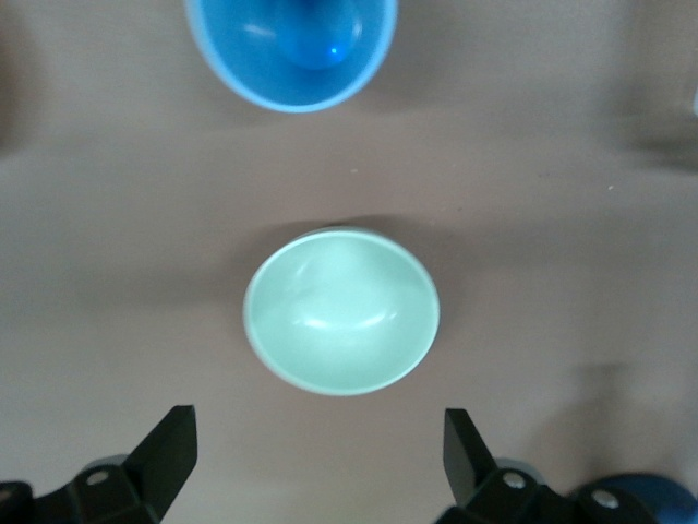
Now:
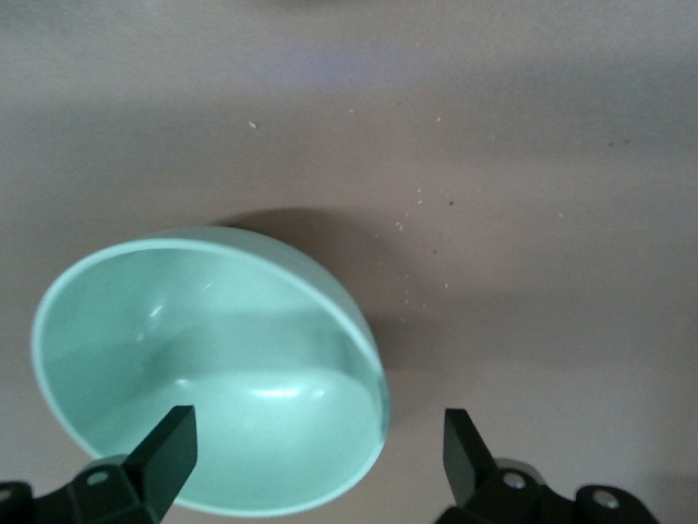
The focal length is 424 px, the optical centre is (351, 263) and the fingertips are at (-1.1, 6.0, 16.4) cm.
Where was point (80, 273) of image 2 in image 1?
[270, 263]
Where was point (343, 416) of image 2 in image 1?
[408, 325]
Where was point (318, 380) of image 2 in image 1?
[391, 307]
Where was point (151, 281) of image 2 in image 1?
[299, 254]
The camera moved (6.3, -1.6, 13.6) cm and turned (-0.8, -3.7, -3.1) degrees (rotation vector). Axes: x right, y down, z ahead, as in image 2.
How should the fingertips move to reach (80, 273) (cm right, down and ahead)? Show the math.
Same point in image 1: (270, 263)
Lens distortion: small
With the camera's turn undone = (270, 263) rotated by (0.8, 3.7, 3.1) degrees = (298, 254)
Parallax in x = 298 - 80 = 218 px
Pixels from centre = 298 - 351 = -53 px
Depth = (focal length * move right - pixels from centre * move ahead) / parallax = (424 * 6.3 - (-53) * 13.6) / 218 = (2671.2 - (-720.8)) / 218 = 3392 / 218 = 15.6 cm
Right of the camera = (x - centre x) * depth / focal length = (80 - 351) * 15.6 / 424 = -10.0 cm
Down from the camera = (y - centre y) * depth / focal length = (273 - 263) * 15.6 / 424 = 0.4 cm
Offset = (right, down, depth) - fingertips = (-10.0, 0.4, 15.6) - (-1.1, 6.0, 16.4) = (-8.9, -5.6, -0.8) cm
Is that point where the fingertips would close? no
